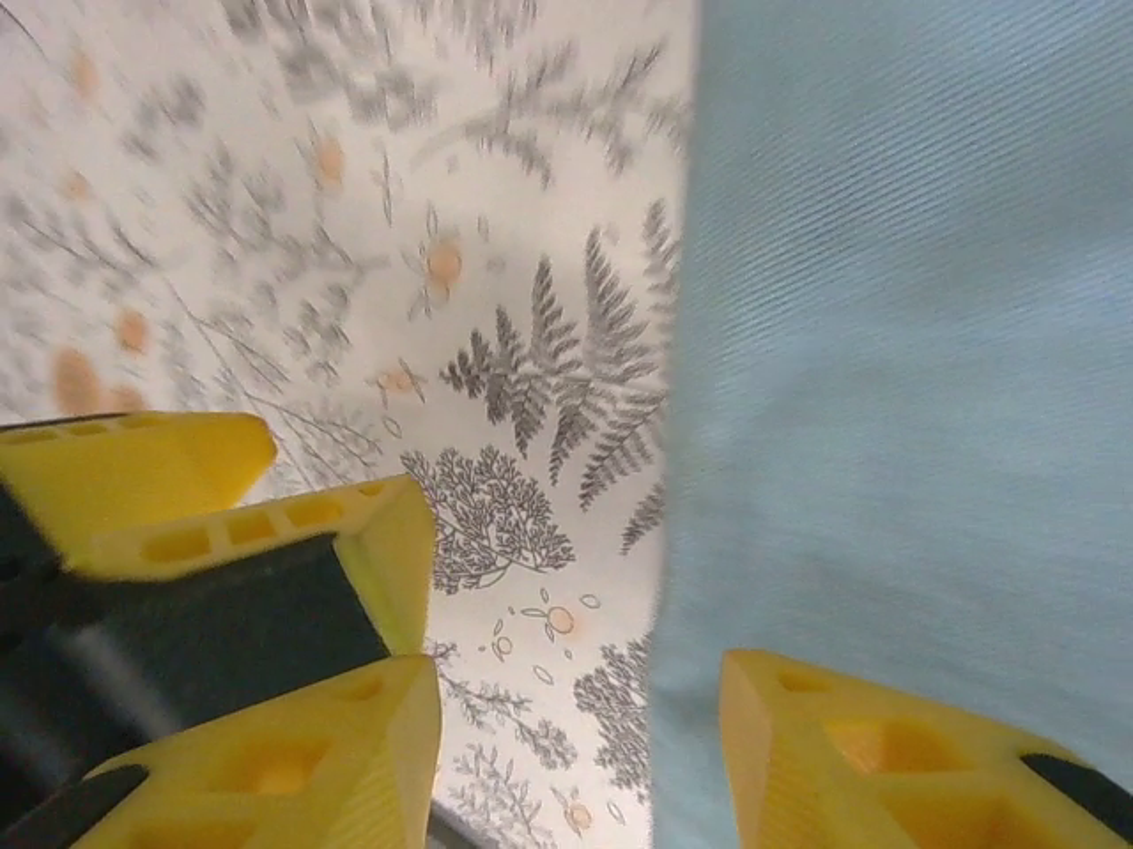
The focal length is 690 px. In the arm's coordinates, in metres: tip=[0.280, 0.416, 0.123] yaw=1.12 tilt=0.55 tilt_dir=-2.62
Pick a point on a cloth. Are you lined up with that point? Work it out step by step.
Cloth: at (903, 354)
Going straight down, the gripper lands at: (753, 499)
Offset right in the image ≈ 0.036 m
Offset up in the image ≈ 0.040 m
Image right, in the arm's axes = (cos(yaw), sin(yaw)) = (cos(1.12), sin(1.12)) = (0.436, 0.900)
Image up, in the arm's axes = (-sin(yaw), cos(yaw)) = (-0.900, 0.436)
Move = offset right × image right + offset up × image up = 0.036 × (0.436, 0.900) + 0.040 × (-0.900, 0.436) = (-0.020, 0.050) m
Target = tip + move = (0.280, 0.416) + (-0.020, 0.050) = (0.260, 0.466) m
Distance to move = √((-0.020)² + 0.050²) = 0.054 m
Lined up (within 0.02 m)? 0.054 ≥ 0.02, so no
